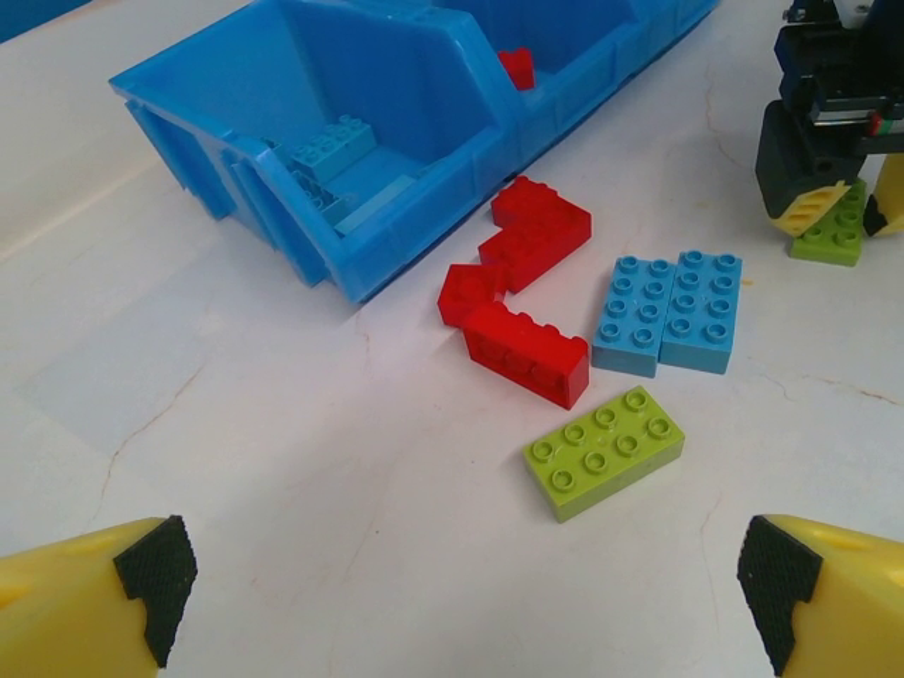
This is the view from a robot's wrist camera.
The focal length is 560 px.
Does moving the lime green lego at (626, 438) to where the blue tray at (252, 92) is mean moving it farther from the camera or closer to the camera? Answer in JSON.
=> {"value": "farther"}
Must the gripper travel right to line up horizontally with the blue tray at (252, 92), which stays where it is? Answer in JSON.
=> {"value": false}
The lime green lego at (626, 438) is where the blue tray at (252, 92) has to end up. Which way does it move, left or right? Answer in JSON.
=> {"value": "right"}
